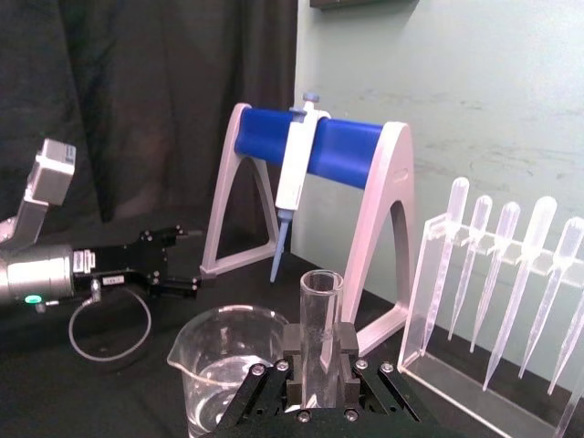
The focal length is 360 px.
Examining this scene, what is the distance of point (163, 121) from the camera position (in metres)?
0.816

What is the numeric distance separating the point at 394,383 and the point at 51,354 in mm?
445

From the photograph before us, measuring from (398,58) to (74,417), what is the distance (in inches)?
31.31

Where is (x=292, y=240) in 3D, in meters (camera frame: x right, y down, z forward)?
(0.004, 0.065, 1.130)

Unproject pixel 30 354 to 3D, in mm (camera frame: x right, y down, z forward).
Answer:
(-307, 159, 419)

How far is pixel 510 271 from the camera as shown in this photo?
68.3cm

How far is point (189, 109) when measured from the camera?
839mm

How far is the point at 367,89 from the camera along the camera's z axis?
2.682ft

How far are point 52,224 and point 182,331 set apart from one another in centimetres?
61.8

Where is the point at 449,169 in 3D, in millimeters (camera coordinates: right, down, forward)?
(321, -103, 728)

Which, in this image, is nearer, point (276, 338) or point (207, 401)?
point (207, 401)

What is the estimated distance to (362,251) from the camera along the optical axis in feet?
1.227

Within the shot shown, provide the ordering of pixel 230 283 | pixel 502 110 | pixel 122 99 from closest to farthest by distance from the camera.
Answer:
pixel 230 283 < pixel 502 110 < pixel 122 99

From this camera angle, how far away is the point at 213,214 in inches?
23.27

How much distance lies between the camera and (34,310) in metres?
0.492

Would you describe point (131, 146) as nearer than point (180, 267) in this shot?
No

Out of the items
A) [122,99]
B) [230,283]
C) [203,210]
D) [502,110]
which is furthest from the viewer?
[203,210]

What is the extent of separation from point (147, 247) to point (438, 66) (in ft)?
2.053

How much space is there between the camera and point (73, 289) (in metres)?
0.378

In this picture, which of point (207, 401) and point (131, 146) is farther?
point (131, 146)

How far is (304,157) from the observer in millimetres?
422

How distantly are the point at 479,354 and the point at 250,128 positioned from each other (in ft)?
1.422

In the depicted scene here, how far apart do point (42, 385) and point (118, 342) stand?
0.084 m
